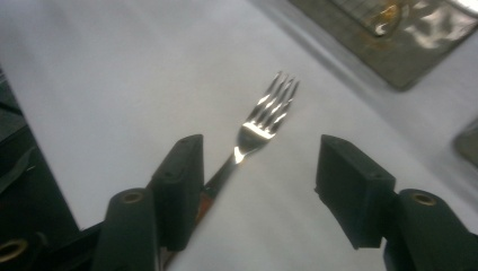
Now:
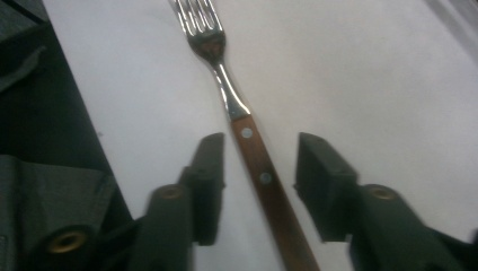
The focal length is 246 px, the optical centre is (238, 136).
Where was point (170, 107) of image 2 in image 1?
hidden
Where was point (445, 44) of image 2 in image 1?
[353, 103]
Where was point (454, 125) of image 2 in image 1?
hidden
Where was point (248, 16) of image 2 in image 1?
[195, 107]
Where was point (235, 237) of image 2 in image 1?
out of view
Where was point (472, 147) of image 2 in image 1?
hidden
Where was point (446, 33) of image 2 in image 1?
[352, 94]
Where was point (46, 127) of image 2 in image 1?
[40, 221]
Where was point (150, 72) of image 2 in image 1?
[121, 168]
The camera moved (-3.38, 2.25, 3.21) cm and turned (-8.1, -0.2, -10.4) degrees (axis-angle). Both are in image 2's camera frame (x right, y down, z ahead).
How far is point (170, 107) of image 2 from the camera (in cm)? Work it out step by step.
Match in image 1: hidden, so can't triangulate
Estimated depth: about 15.4 cm
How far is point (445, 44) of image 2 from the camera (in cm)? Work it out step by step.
Match in image 1: (353, 103)
Lens distortion: small
Without the rotation = (353, 103) rotated by (8.1, 0.2, 10.4) degrees = (364, 89)
Shift in x = 364 - 445 = -81 px
Pixels from centre = 364 - 238 = 126 px
Depth = (focal length * move right - pixels from centre * move ahead) / shift = (246 * (-3.38) - 126 * 3.21) / (-81) = (-831.48 - 404.46) / (-81) = -1235.94 / (-81) = 15.3 cm
